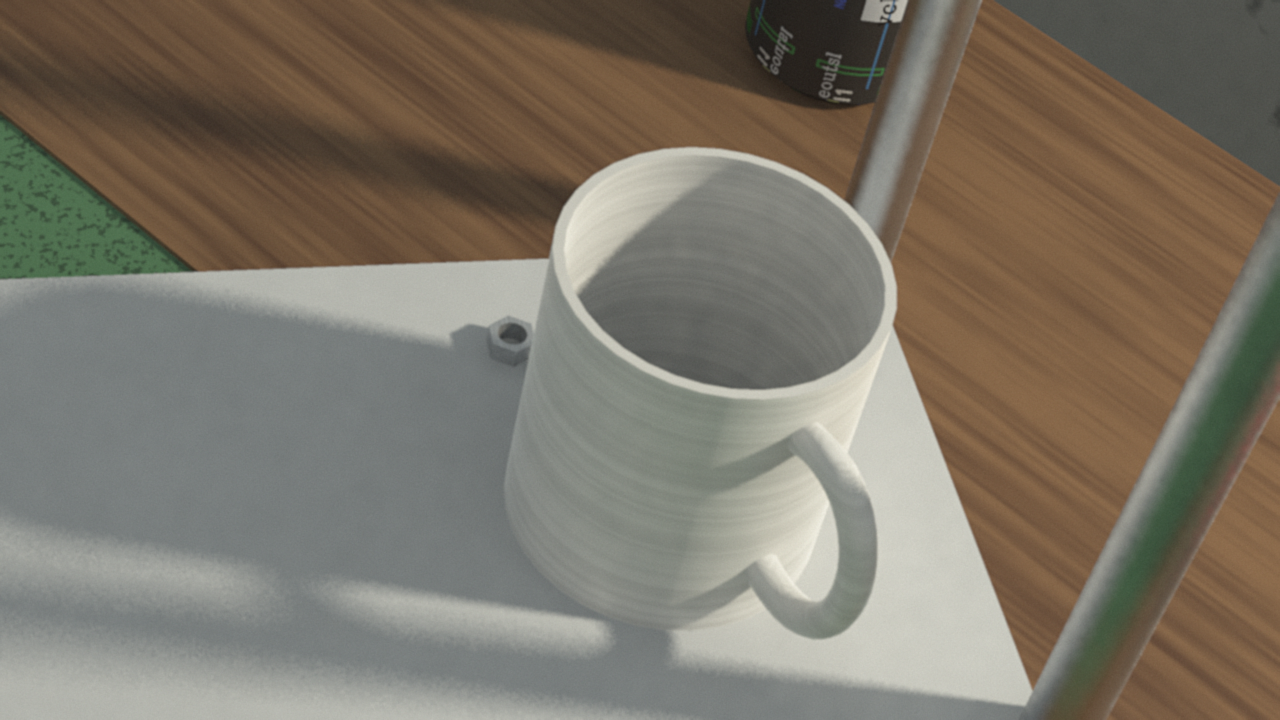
Give me the range from the camera to the mug at pixel (682,457). Give it in centimeters. Format: JSON Answer: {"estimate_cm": 62}
distance from camera to the nut at pixel (512,332) (centimeters)? Format: JSON Answer: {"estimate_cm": 73}
Looking at this photo, what's the depth of the spot at (949,630) (centimeters)? Format: JSON Answer: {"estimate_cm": 69}
How long would a straight line from the nut at pixel (512,332) to the mug at pixel (682,457) be (centimeters)? Format: JSON Answer: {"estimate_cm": 13}
Tell me how far into the scene the spot at (298,420) sits, measured from the camera. Give it in centimeters. Format: JSON Answer: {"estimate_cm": 70}
